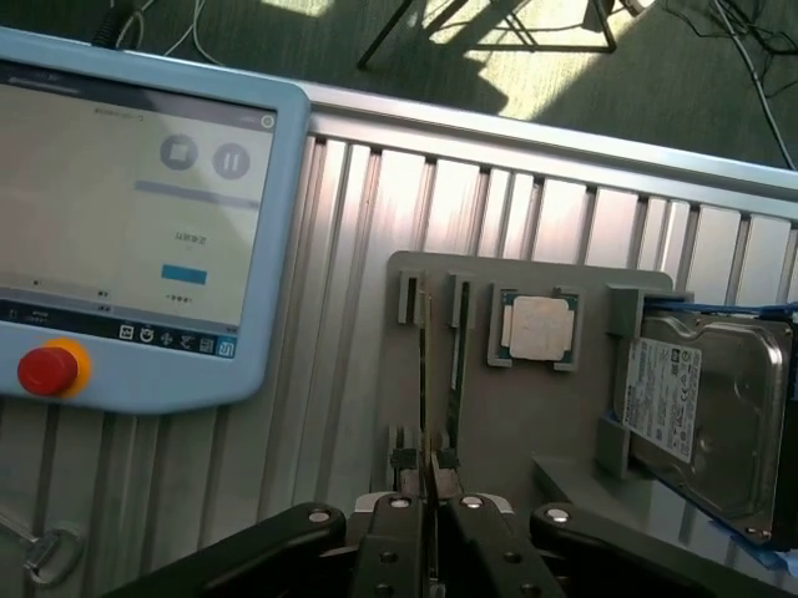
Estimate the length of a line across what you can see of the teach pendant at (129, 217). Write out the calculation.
Actual size ≈ 22.5 cm
Edge pixels: (97, 408), (157, 59)
Apparent size = √((157 − 97)² + (408 − 59)²) = 354 px
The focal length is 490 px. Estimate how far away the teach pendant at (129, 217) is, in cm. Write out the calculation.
Depth = focal length × actual size / apparent size = 490 × 22.5 / 354 = 31.1 cm
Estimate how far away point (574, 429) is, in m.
0.35
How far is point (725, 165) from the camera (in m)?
0.36
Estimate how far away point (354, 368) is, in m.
0.35
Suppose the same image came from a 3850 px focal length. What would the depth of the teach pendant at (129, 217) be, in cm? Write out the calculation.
Depth = focal length × actual size / apparent size = 3850 × 22.5 / 354 = 244.7 cm
